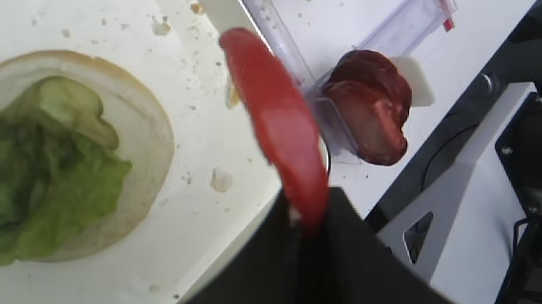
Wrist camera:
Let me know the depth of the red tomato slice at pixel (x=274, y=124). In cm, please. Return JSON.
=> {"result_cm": 9}
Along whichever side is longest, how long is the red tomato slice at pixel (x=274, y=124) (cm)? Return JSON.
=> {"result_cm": 5}
